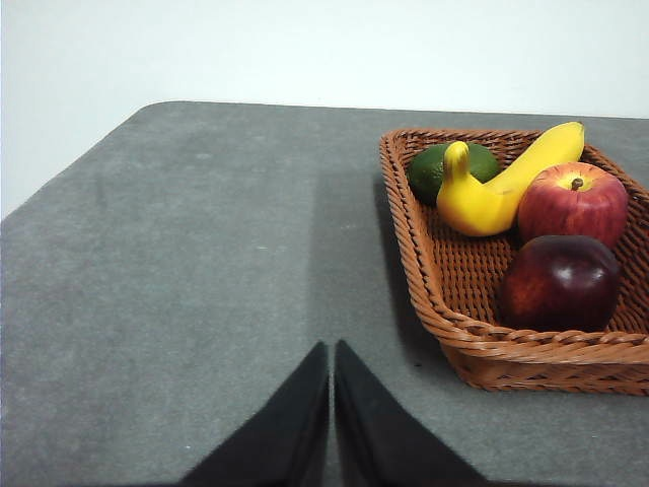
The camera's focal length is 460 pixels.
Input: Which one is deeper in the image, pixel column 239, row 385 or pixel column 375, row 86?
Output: Farther: pixel column 375, row 86
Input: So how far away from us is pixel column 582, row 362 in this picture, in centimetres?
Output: I'd estimate 20.6cm.
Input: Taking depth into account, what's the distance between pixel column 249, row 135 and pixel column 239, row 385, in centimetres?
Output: Best guess: 40.3cm.
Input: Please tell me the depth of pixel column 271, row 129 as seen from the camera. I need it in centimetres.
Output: Approximately 61.4cm.
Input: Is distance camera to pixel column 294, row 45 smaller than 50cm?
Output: No.
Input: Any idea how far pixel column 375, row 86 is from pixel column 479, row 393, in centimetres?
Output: Straight line: 53.6cm.
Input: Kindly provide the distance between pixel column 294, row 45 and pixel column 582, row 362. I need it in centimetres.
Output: 58.5cm or so.
